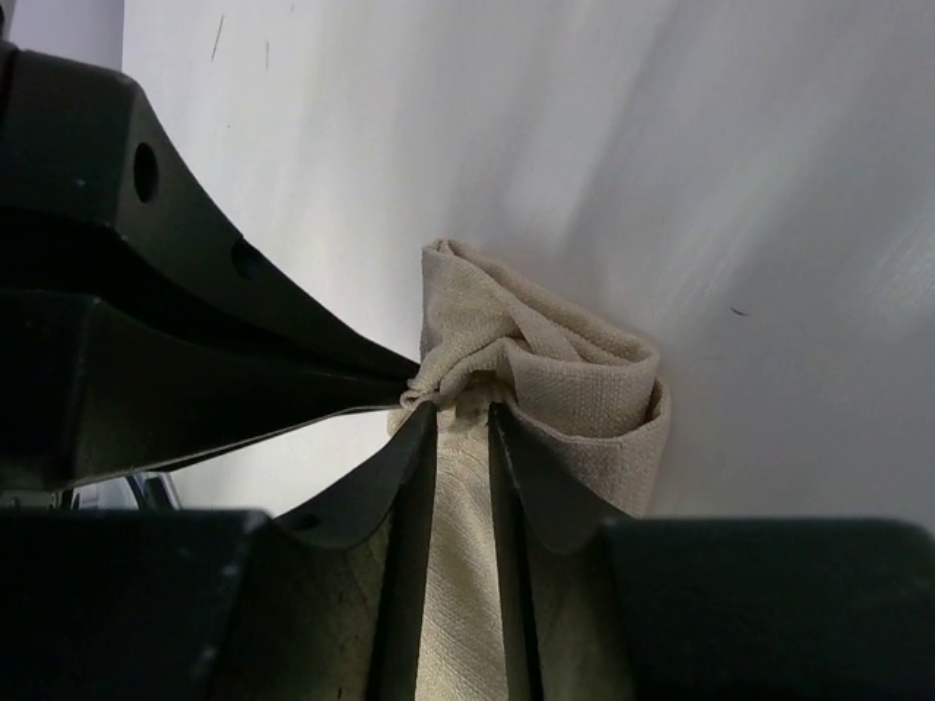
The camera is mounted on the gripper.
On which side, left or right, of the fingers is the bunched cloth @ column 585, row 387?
right
